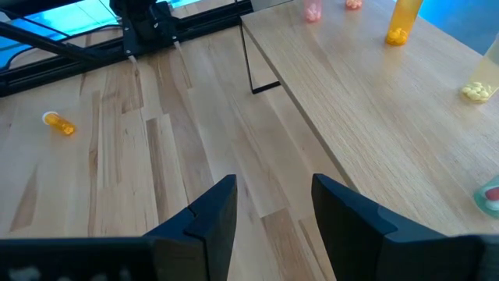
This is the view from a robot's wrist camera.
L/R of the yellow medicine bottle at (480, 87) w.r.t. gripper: right
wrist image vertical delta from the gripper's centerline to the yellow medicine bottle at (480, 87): 2 centimeters up
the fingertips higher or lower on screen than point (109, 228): higher
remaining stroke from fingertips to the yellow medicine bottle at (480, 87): 13 centimeters
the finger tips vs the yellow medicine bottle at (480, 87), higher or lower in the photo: lower
